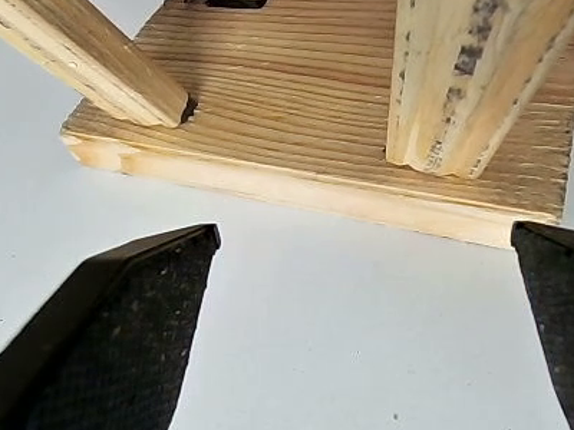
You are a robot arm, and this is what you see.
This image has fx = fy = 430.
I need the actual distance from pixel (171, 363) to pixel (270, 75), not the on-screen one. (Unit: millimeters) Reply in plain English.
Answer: From pixel (171, 363) to pixel (270, 75) it is 157 mm.
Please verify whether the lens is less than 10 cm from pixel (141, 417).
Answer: Yes.
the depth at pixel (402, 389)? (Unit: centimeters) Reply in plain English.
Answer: The camera sees pixel (402, 389) at a depth of 15.4 cm.
